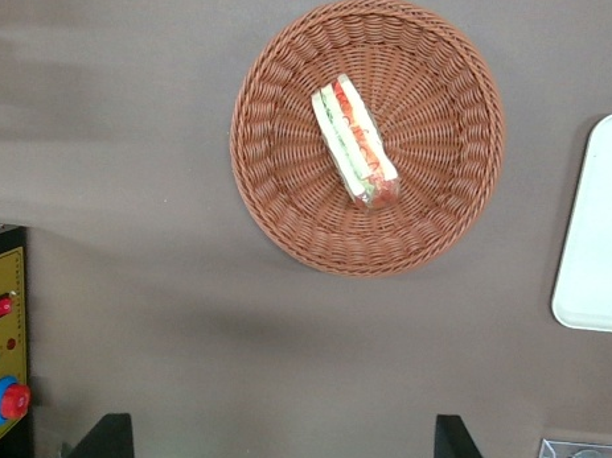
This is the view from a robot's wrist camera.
please estimate depth for the surface at (128, 110)
(Unit: inches)
approx. 24 in
Range to the surface at (315, 436) in inches?
approx. 27 in
Along the viewing direction, how far away is the surface at (369, 339) in inches?
approx. 26 in
Does the surface at (430, 112) lie beyond 50 in of the camera? Yes or no?
no
Estimate how far from the lens the surface at (42, 292) is. (Unit: inches)
approx. 26 in
What depth does the camera see the surface at (176, 424) at in inches?
approx. 27 in
